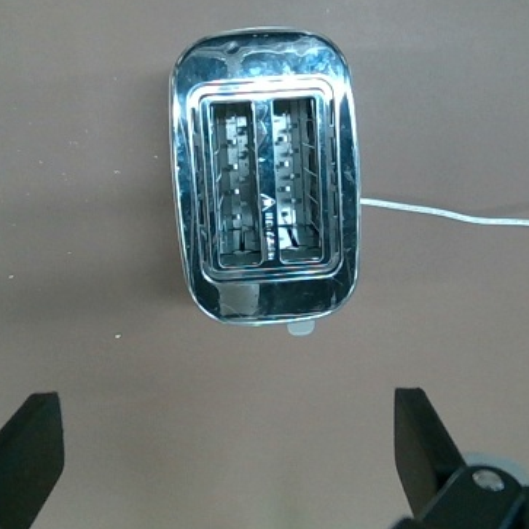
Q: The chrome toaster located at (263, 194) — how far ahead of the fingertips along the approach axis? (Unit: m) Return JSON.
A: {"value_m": 0.312}
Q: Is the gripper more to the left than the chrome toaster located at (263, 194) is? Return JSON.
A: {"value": true}
